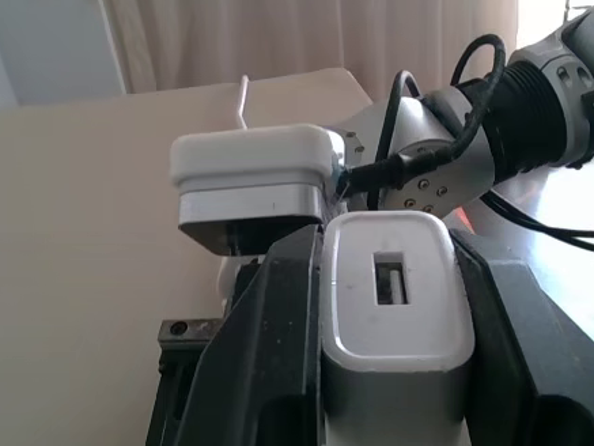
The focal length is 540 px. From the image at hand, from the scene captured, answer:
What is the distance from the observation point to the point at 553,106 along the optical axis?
235mm

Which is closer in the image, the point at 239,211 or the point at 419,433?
the point at 419,433

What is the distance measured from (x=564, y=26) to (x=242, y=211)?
20.1 cm

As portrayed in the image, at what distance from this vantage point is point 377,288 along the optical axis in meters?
0.09

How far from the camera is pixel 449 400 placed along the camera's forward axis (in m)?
0.07

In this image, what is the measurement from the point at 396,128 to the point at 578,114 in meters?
0.08

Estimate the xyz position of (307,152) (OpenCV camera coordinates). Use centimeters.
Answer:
(0.3, -1.9, 14.8)

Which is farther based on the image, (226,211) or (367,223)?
(226,211)

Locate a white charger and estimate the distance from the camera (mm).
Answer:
(392, 325), 77 mm

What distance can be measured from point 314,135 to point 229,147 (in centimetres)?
2.4

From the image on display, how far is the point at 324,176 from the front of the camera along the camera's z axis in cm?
15.1

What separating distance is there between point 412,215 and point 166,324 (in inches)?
4.99

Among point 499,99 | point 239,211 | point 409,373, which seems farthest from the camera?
point 499,99

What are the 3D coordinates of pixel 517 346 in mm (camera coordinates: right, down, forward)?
(26, 15, 63)

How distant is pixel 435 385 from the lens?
0.07m

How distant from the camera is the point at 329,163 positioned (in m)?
0.15

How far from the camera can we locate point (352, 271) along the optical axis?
0.09m

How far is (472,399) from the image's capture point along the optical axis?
75mm
